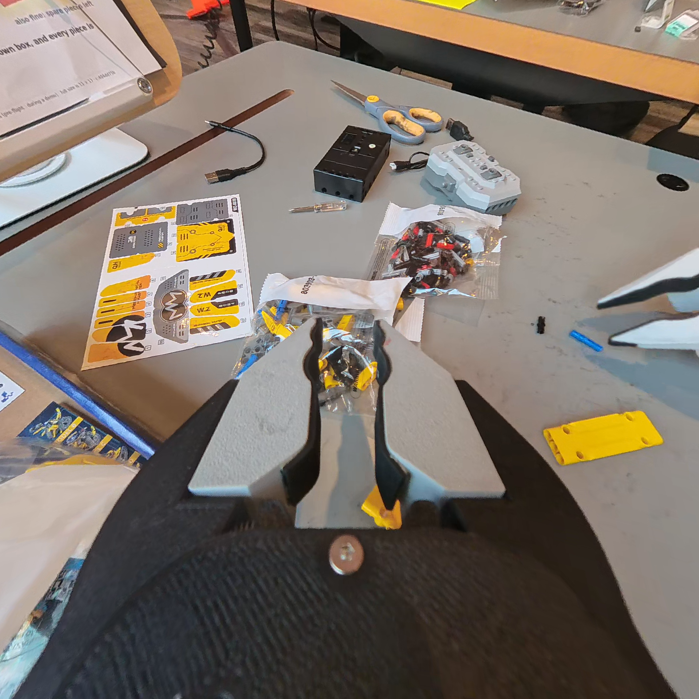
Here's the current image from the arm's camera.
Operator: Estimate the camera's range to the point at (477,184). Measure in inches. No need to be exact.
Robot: ~11 inches
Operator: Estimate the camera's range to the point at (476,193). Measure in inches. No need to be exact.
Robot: ~11 inches
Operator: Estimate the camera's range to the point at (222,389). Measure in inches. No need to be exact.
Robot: ~4 inches
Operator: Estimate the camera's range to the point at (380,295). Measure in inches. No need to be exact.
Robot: ~9 inches
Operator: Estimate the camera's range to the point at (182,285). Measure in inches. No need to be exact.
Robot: ~10 inches
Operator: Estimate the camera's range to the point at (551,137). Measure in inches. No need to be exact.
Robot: ~16 inches
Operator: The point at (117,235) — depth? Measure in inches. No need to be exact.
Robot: ~11 inches
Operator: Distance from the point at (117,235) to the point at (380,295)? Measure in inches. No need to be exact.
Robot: ~11 inches
